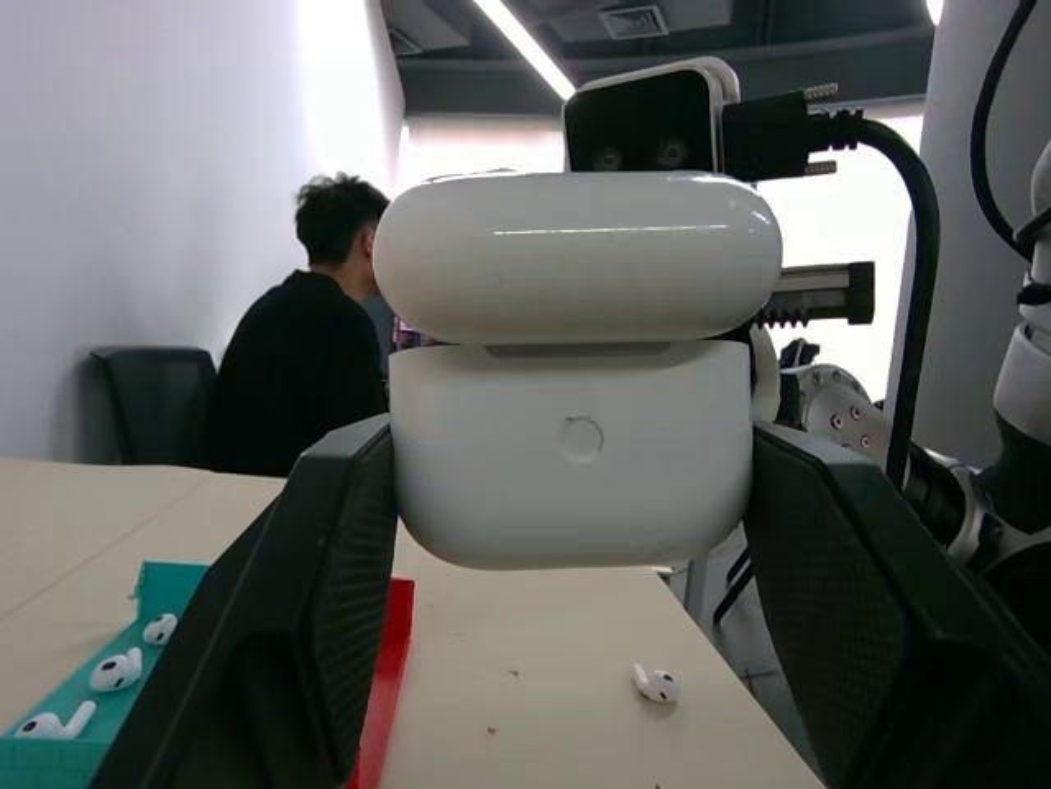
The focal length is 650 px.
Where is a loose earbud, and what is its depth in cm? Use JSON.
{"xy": [654, 684], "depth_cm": 34.2}
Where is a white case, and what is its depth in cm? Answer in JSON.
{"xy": [572, 369], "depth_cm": 8.8}
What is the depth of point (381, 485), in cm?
8.6
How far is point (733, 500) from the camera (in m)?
0.088
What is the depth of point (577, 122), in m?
0.182
